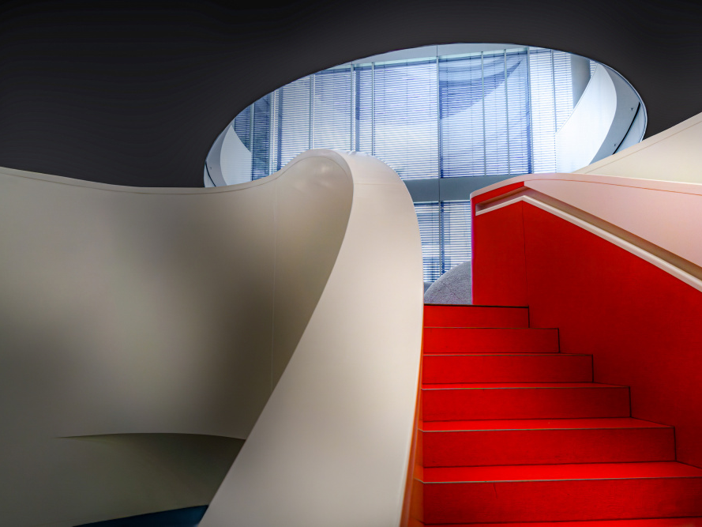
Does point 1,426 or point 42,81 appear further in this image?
point 42,81

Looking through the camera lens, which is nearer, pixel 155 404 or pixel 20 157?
pixel 155 404

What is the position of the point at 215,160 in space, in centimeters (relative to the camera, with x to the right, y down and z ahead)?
(-195, -149, 688)

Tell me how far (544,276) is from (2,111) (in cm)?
525

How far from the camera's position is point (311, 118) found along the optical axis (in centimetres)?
1010

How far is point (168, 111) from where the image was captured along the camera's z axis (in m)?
5.08

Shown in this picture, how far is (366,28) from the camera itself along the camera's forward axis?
4.39m

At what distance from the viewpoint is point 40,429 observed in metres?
3.40

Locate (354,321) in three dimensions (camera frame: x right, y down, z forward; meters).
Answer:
(0.01, 0.14, 1.11)

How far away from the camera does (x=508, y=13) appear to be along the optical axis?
417 cm

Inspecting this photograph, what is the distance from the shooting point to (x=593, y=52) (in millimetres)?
4490

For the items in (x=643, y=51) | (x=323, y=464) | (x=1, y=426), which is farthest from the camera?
(x=643, y=51)

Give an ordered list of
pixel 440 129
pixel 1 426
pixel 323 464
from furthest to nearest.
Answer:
pixel 440 129 > pixel 1 426 > pixel 323 464

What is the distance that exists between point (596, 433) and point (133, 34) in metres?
4.90

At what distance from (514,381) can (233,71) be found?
397 centimetres

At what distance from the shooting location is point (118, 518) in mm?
3770

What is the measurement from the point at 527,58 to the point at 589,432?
9.02 m

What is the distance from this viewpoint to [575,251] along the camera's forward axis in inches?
115

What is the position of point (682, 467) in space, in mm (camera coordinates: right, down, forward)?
(1362, 837, 1938)

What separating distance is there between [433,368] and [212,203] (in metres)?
2.17

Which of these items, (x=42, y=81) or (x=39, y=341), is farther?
(x=42, y=81)

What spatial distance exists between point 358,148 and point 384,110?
3.06 ft

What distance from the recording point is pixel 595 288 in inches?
106
